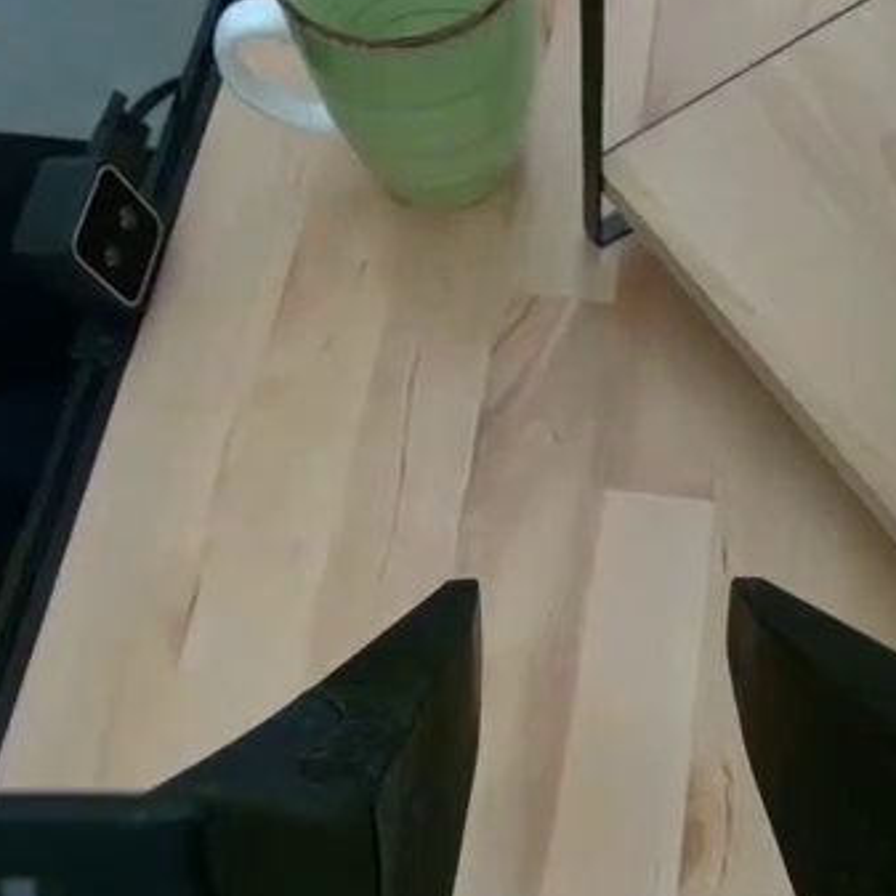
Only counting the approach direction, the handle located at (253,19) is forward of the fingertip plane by 23.7cm.
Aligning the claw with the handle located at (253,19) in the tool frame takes 10.9cm to the left and 9.5cm up.
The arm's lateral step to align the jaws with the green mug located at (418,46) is 4.7cm to the left.
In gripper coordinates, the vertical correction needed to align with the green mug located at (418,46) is 8.3cm up.
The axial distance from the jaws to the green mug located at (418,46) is 20.4cm.
